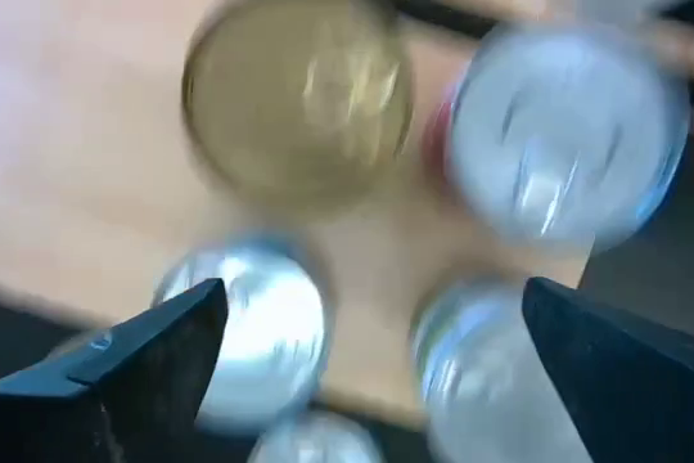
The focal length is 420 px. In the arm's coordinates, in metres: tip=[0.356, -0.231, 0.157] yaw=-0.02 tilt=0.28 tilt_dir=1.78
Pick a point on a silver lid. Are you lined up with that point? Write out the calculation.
Silver lid: pixel (320, 437)
Going straight down, the gripper lands at: (381, 247)
Gap right in the picture ≈ -0.036 m
Gap up in the picture ≈ -0.120 m
Picture right, in the arm's axes = (cos(yaw), sin(yaw)) = (cos(-0.02), sin(-0.02)) = (1.000, -0.020)
Picture up, in the arm's axes = (-sin(yaw), cos(yaw)) = (0.020, 1.000)
Move = gap right · picture right + gap up · picture up = -0.036 · (1.000, -0.020) + (-0.120) · (0.020, 1.000) = (-0.038, -0.119) m
Goal = tip + move = (0.356, -0.231) + (-0.038, -0.119) = (0.318, -0.350) m
Length of the move = √((-0.038)² + (-0.119)²) = 0.125 m
Lined up (within 0.02 m)? 0.125 ≥ 0.02, so no
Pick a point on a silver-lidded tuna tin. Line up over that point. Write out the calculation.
Silver-lidded tuna tin: pixel (273, 359)
Going straight down, the gripper lands at: (381, 247)
Gap right in the picture ≈ -0.051 m
Gap up in the picture ≈ -0.049 m
Picture right, in the arm's axes = (cos(yaw), sin(yaw)) = (cos(-0.02), sin(-0.02)) = (1.000, -0.020)
Picture up, in the arm's axes = (-sin(yaw), cos(yaw)) = (0.020, 1.000)
Move = gap right · picture right + gap up · picture up = -0.051 · (1.000, -0.020) + (-0.049) · (0.020, 1.000) = (-0.052, -0.048) m
Goal = tip + move = (0.356, -0.231) + (-0.052, -0.048) = (0.304, -0.279) m
Length of the move = √((-0.052)² + (-0.048)²) = 0.071 m
Lined up already (within 0.02 m)? 0.071 ≥ 0.02, so no
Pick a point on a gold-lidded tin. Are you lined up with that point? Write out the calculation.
Gold-lidded tin: pixel (298, 76)
Going straight down, the gripper lands at: (381, 247)
Gap right in the picture ≈ -0.033 m
Gap up in the picture ≈ 0.073 m
Picture right, in the arm's axes = (cos(yaw), sin(yaw)) = (cos(-0.02), sin(-0.02)) = (1.000, -0.020)
Picture up, in the arm's axes = (-sin(yaw), cos(yaw)) = (0.020, 1.000)
Move = gap right · picture right + gap up · picture up = -0.033 · (1.000, -0.020) + 0.073 · (0.020, 1.000) = (-0.032, 0.074) m
Goal = tip + move = (0.356, -0.231) + (-0.032, 0.074) = (0.324, -0.157) m
Length of the move = √((-0.032)² + 0.074²) = 0.081 m
Lined up (within 0.02 m)? 0.081 ≥ 0.02, so no
